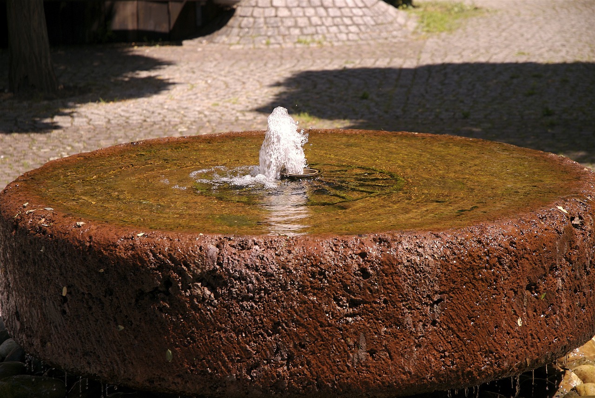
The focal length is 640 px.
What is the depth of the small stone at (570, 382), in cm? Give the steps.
Opposite edges: (554, 397), (580, 379)
True span ≈ 15.4 cm
Span in pixels = √((580 − 554)² + (397 − 379)²) = 32 px
Distance from the camera = focal length × true span ÷ span in pixels = 640 × 15.4 ÷ 32 = 308.0 cm
